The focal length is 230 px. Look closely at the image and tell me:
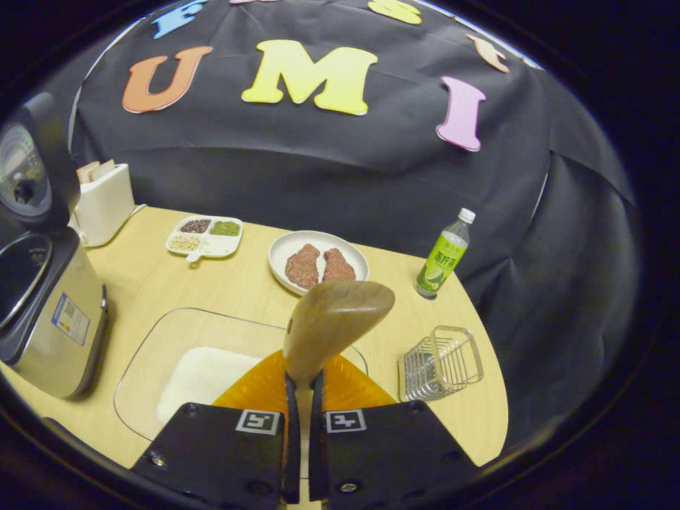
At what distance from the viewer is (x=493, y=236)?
2.433 ft

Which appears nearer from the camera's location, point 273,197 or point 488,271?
point 273,197

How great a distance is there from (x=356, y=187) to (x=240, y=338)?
1.795ft

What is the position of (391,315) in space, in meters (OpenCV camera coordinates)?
(0.096, 0.122, 0.394)

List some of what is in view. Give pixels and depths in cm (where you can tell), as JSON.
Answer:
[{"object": "wire chopstick holder", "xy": [440, 363]}, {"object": "wooden spoon", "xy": [334, 319], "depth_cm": 7.8}, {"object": "table", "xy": [151, 283], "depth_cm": 29.0}]

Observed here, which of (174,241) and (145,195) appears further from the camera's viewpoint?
(145,195)

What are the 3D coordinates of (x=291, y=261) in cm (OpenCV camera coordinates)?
(-9.3, 1.5, 43.0)

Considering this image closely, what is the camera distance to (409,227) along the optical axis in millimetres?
728

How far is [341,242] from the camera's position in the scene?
0.52 metres

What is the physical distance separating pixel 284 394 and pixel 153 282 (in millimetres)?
366

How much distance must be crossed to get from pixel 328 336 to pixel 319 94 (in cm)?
66.9

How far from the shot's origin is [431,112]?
0.53 m

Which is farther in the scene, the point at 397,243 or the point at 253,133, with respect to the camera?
the point at 397,243

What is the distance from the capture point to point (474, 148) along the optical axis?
584 mm

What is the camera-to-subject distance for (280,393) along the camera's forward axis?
0.08 m

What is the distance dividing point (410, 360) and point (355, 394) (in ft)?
0.77

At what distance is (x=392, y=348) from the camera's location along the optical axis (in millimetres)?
328

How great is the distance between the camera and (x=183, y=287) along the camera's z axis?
314 mm
